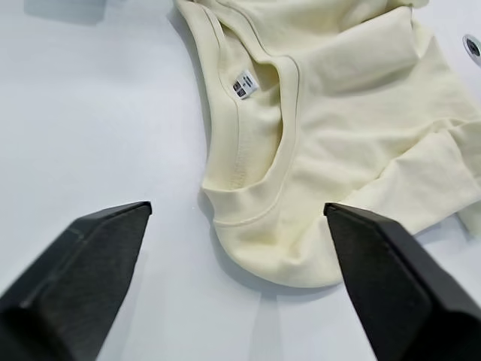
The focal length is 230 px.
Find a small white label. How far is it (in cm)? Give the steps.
Pixel: (244, 86)
Edge pixels: (238, 76), (251, 93)
Size in the image = √((251 − 238)² + (93 − 76)²) = 21 px
True size ≈ 1.5 cm
Depth = focal length × true size ÷ size in the image = 230 × 1.5 ÷ 21 = 16.4 cm
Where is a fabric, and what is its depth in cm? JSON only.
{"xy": [359, 118], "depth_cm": 19.1}
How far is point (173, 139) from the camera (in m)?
0.134
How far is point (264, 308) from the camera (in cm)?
12.6
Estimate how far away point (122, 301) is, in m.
0.079
